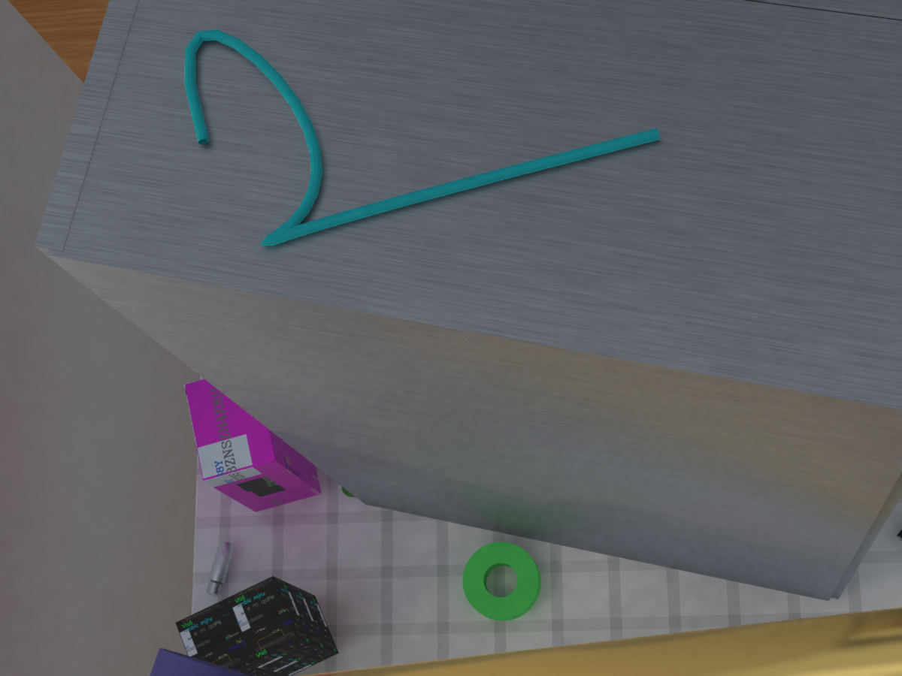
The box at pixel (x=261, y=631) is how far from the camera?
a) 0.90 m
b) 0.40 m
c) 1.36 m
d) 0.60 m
c) 1.36 m

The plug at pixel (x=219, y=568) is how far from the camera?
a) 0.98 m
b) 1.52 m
b) 1.52 m

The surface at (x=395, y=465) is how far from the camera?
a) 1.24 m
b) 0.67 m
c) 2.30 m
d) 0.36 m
a) 1.24 m

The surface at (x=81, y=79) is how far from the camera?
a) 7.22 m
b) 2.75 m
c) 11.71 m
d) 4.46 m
b) 2.75 m

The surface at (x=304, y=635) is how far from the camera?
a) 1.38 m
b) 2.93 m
a) 1.38 m

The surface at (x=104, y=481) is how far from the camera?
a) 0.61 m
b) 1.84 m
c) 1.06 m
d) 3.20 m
b) 1.84 m

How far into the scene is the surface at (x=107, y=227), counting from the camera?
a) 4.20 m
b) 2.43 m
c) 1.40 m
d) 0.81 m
d) 0.81 m

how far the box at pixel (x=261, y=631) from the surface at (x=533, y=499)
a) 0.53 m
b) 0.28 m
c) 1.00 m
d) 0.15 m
b) 0.28 m

